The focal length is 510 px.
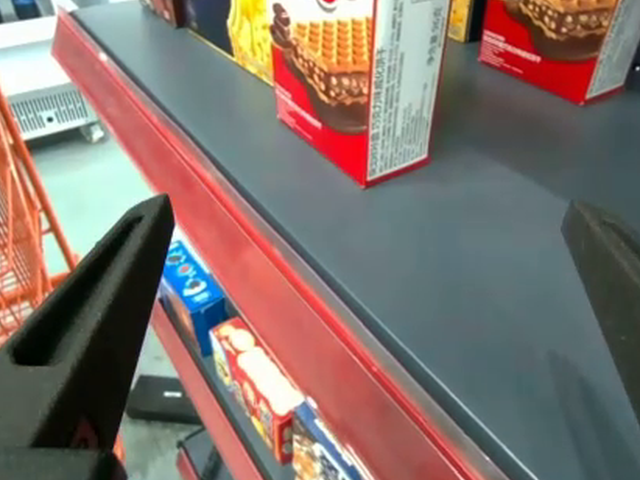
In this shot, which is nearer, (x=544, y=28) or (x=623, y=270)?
(x=623, y=270)

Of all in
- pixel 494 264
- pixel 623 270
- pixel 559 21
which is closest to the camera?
pixel 623 270

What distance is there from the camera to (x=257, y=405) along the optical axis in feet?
1.586

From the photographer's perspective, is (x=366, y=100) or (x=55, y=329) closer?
(x=55, y=329)

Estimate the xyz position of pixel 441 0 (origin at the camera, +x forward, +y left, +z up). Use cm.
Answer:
(24.7, -6.0, 11.9)

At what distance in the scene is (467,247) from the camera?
0.242 metres

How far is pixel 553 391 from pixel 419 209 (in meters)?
0.112

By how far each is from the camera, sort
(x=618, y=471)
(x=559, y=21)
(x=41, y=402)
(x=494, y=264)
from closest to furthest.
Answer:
(x=41, y=402), (x=618, y=471), (x=494, y=264), (x=559, y=21)

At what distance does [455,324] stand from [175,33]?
37.7cm

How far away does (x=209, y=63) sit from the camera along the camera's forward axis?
1.332 ft

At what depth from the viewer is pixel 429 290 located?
22.2 centimetres

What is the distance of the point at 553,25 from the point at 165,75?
288 millimetres

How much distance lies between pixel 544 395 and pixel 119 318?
0.504 ft

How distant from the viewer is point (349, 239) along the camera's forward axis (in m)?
0.246

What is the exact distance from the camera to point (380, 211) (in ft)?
0.860

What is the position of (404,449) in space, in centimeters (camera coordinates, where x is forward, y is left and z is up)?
(19.3, -3.2, -7.9)

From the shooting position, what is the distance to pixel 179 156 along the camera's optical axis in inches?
12.45

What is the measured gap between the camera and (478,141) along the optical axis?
1.040ft

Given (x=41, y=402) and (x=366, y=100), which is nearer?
(x=41, y=402)

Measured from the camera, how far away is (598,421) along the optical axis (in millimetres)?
175

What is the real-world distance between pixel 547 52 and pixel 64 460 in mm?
397

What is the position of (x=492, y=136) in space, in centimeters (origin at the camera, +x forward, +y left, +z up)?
(32.2, -11.1, 6.7)

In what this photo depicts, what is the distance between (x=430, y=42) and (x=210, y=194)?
144 millimetres
